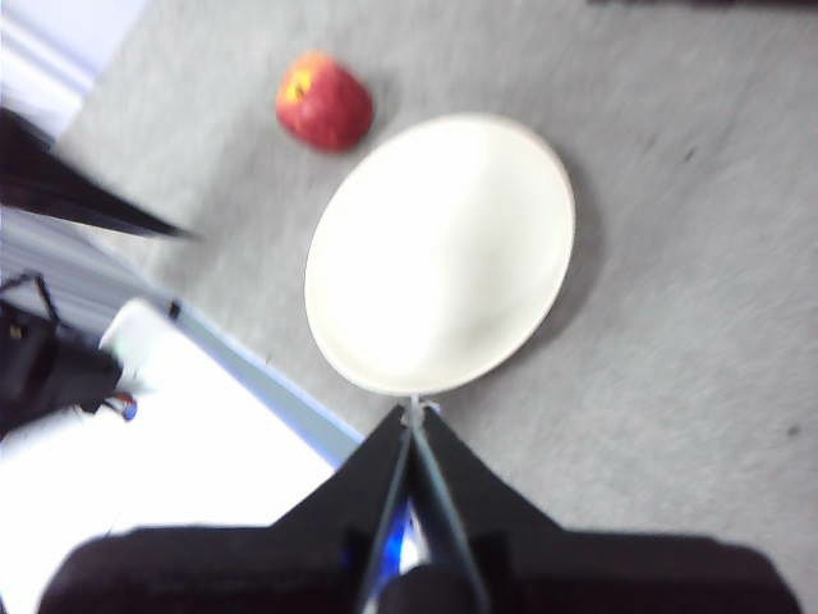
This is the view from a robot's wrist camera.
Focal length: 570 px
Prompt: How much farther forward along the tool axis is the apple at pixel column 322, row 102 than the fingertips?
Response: 13.9 in

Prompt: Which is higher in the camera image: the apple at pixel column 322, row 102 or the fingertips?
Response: the apple at pixel column 322, row 102

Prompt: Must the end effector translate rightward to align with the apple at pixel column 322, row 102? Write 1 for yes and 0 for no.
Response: 0

